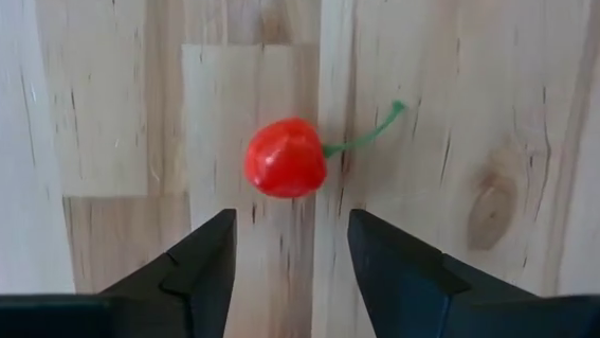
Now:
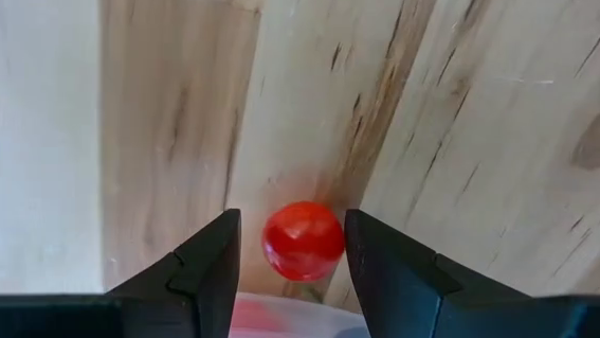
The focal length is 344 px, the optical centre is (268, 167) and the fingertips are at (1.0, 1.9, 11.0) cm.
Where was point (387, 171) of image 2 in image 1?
[324, 291]
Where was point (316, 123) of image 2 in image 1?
[254, 265]
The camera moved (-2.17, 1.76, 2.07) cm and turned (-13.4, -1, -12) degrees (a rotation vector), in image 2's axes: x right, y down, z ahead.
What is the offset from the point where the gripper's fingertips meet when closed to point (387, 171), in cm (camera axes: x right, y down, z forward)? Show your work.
In image 1: (324, 291)
Lens distortion: small
Without the rotation = (324, 291) rotated by (13.4, 1, 12) degrees = (309, 215)
Disparity in x = 309 - 387 = -78 px
Pixels from centre = 309 - 268 = 41 px
Depth = (focal length * move right - pixels from centre * move ahead) / disparity = (344 * (-2.17) - 41 * 2.07) / (-78) = (-746.48 - 84.87) / (-78) = -831.35 / (-78) = 10.7 cm
Right of the camera = (x - centre x) * depth / focal length = (387 - 268) * 10.7 / 344 = 3.7 cm
Down from the camera = (y - centre y) * depth / focal length = (171 - 167) * 10.7 / 344 = 0.1 cm
From the fingertips = (right, down, depth) - fingertips = (3.7, 0.1, 10.7) - (1.0, 1.9, 11.0) = (2.7, -1.8, -0.3) cm
If I closed now, would that point be between the fingertips? maybe
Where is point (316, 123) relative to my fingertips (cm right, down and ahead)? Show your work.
In image 1: (254, 265)
Lens distortion: small
Without the rotation = (254, 265) rotated by (13.4, 1, 12) degrees = (249, 178)
Disparity in x = 249 - 316 = -67 px
Pixels from centre = 249 - 268 = -19 px
Depth = (focal length * move right - pixels from centre * move ahead) / disparity = (344 * (-2.17) - (-19) * 2.07) / (-67) = (-746.48 - (-39.33)) / (-67) = -707.15 / (-67) = 10.6 cm
Right of the camera = (x - centre x) * depth / focal length = (316 - 268) * 10.6 / 344 = 1.5 cm
Down from the camera = (y - centre y) * depth / focal length = (123 - 167) * 10.6 / 344 = -1.4 cm
From the fingertips = (right, down, depth) - fingertips = (1.5, -1.4, 10.6) - (1.0, 1.9, 11.0) = (0.5, -3.3, -0.4) cm
If I closed now, would that point be between the fingertips? no
